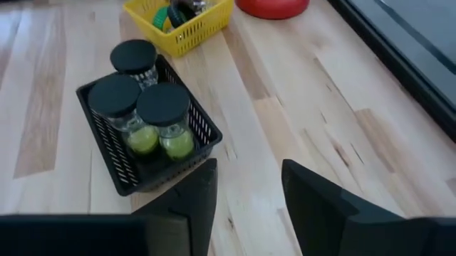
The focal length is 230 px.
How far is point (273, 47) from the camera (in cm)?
38.8
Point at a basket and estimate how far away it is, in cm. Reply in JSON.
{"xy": [138, 175], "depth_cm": 27.4}
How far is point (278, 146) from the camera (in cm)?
29.3
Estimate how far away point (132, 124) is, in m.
0.23
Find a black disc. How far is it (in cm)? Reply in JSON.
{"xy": [164, 99], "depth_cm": 20.5}
